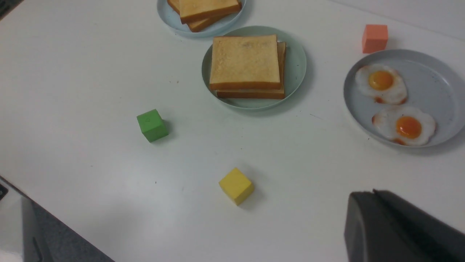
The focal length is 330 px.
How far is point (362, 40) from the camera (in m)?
0.60
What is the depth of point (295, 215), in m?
0.47
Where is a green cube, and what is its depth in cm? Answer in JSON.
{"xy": [152, 125], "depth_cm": 52.7}
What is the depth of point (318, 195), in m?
0.48
